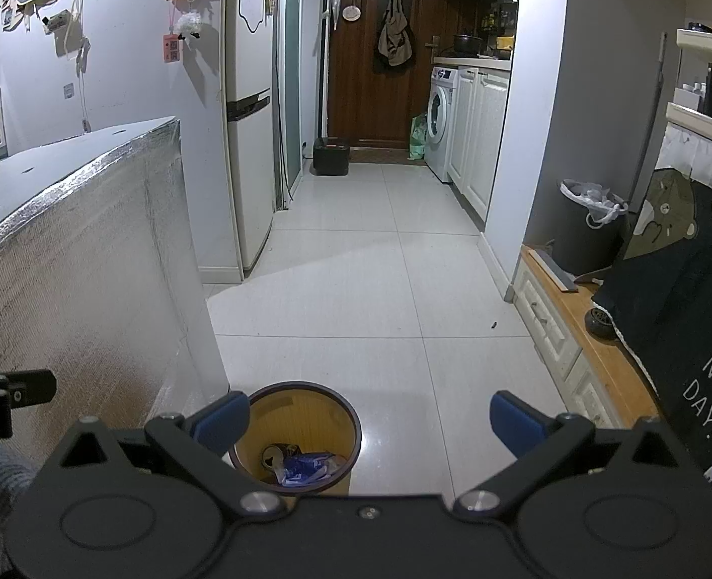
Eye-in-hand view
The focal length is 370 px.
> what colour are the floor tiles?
the floor tiles are white.
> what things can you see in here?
i can see a fridge, a washing machine, two trash bins, a wooden door with a bag on it, white cabinets, a bench with drawers and a big silvery foil-covered object.
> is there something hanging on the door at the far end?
yes, a bag is hanging on it.
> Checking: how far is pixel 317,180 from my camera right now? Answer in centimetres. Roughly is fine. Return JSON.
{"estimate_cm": 250}
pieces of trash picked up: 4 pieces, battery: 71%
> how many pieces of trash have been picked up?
4 pieces
